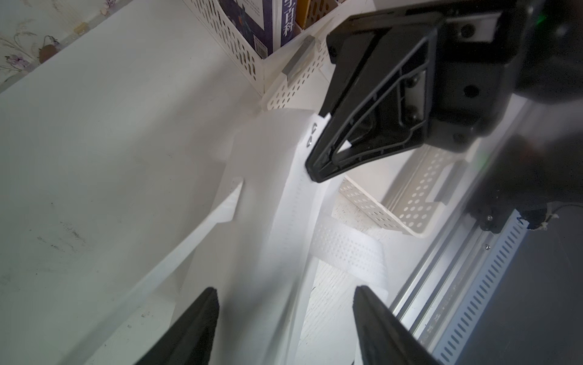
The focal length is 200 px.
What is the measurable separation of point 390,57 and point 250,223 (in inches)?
4.18

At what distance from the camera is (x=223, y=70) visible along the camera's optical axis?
0.382 m

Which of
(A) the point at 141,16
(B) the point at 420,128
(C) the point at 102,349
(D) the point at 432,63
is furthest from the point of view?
(A) the point at 141,16

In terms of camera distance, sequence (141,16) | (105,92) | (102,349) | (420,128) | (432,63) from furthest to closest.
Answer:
1. (141,16)
2. (105,92)
3. (102,349)
4. (420,128)
5. (432,63)

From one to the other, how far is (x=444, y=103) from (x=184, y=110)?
14.72 inches

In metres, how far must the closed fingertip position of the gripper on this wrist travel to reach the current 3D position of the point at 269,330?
0.020

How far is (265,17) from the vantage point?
0.269 meters

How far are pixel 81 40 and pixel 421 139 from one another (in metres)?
0.553

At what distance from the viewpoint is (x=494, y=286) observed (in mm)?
370

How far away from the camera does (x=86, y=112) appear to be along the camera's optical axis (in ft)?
1.129

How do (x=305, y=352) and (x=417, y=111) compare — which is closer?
(x=417, y=111)

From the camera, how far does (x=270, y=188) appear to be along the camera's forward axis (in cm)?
11.1

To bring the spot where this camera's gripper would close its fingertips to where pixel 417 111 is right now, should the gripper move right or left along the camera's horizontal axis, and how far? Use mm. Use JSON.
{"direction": "right", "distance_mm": 73}

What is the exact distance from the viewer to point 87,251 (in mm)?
310

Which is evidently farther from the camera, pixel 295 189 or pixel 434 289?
pixel 434 289

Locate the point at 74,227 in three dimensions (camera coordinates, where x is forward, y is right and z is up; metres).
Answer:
(0.314, -0.328, -0.069)

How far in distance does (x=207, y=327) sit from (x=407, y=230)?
28.2 centimetres

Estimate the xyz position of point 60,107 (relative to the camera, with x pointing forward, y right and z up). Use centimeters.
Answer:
(34.2, -38.2, 11.4)

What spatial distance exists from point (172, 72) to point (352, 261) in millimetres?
421

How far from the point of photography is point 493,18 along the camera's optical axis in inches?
3.33

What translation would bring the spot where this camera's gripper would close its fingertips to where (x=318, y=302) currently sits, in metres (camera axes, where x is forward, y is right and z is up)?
(0.240, 0.051, -0.138)

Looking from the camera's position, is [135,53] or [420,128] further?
[135,53]

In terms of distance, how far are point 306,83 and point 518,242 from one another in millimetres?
491

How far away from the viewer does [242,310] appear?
0.098 m

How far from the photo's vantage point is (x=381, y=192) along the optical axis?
37.6 cm

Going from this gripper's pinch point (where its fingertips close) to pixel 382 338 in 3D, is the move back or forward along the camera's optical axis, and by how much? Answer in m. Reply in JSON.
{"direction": "back", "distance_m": 0.025}

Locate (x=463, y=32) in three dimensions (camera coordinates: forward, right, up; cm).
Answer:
(9.4, 8.1, 6.3)
